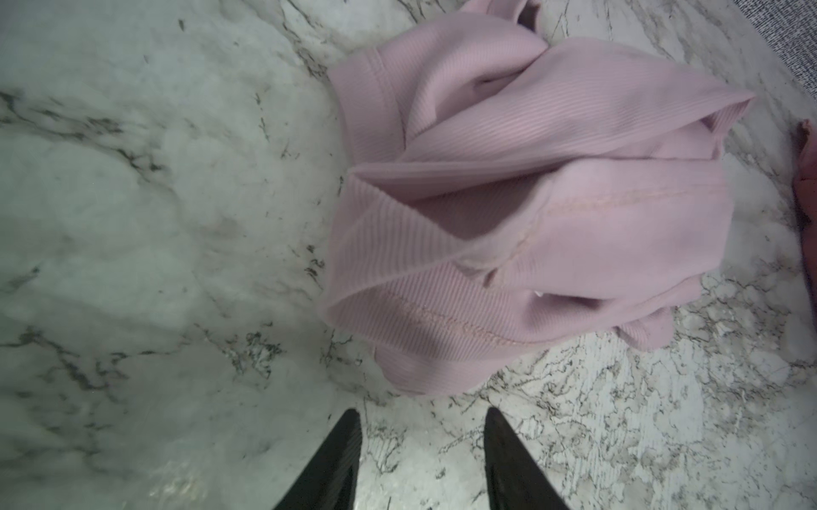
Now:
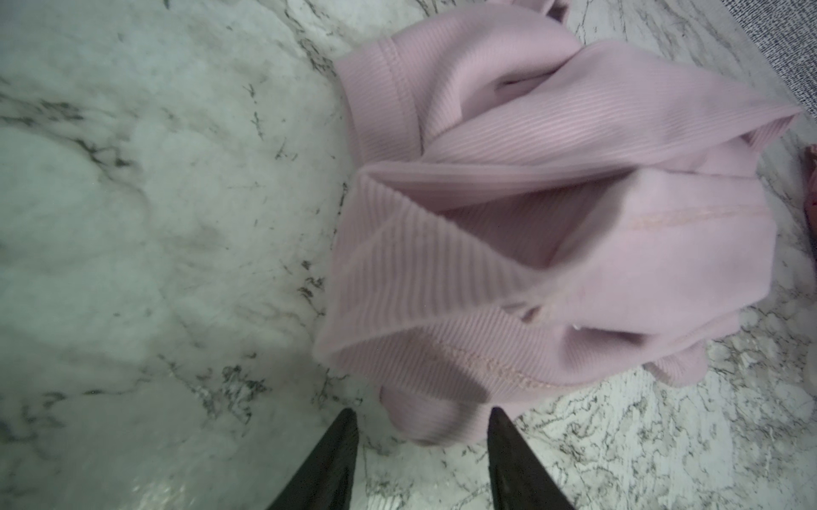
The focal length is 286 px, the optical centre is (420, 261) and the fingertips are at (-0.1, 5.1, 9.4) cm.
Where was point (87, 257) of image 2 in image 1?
[134, 246]
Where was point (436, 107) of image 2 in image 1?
[414, 112]
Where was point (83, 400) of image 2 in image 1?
[140, 358]
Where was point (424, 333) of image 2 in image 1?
[408, 302]
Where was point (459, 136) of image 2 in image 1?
[433, 137]
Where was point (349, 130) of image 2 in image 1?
[343, 130]
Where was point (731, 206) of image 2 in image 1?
[684, 187]
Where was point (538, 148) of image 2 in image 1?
[498, 145]
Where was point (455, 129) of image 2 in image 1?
[430, 130]
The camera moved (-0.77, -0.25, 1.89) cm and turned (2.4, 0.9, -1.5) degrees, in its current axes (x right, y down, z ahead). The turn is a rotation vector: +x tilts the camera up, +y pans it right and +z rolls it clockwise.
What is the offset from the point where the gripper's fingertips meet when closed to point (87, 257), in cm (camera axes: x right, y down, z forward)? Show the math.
Match in image 1: (134, 246)
Lens distortion: small
With the camera's turn undone = (134, 246) rotated by (-2.4, -0.9, 1.5) degrees = (126, 250)
Shift in x = 126 - 87 = 39 px
Pixels from centre = 126 - 420 = -294 px
Depth = (focal length · move right - pixels from centre · move ahead) / shift = (286 · (-0.77) - (-294) · 1.89) / 39 = (-220.22 - (-555.66)) / 39 = 335.44 / 39 = 8.6 cm
Right of the camera = (x - centre x) · depth / focal length = (87 - 420) · 8.6 / 286 = -10.0 cm
Down from the camera = (y - centre y) · depth / focal length = (257 - 261) · 8.6 / 286 = -0.1 cm
From the fingertips = (right, down, depth) - fingertips = (-10.0, -0.1, 8.6) - (-0.1, 5.1, 9.4) = (-9.9, -5.2, -0.8) cm
Between the fingers? no
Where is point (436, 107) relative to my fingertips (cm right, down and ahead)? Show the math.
Match in image 1: (414, 112)
Lens distortion: small
With the camera's turn undone = (414, 112) rotated by (-2.4, -0.9, 1.5) degrees = (413, 127)
Shift in x = 413 - 436 = -23 px
Pixels from centre = 413 - 420 = -7 px
Depth = (focal length · move right - pixels from centre · move ahead) / shift = (286 · (-0.77) - (-7) · 1.89) / (-23) = (-220.22 - (-13.23)) / (-23) = -206.99 / (-23) = 9.0 cm
Right of the camera ≈ 0.5 cm
Down from the camera ≈ -4.6 cm
From the fingertips = (right, down, depth) - fingertips = (0.5, -4.6, 9.0) - (-0.1, 5.1, 9.4) = (0.6, -9.7, -0.4) cm
Between the fingers? no
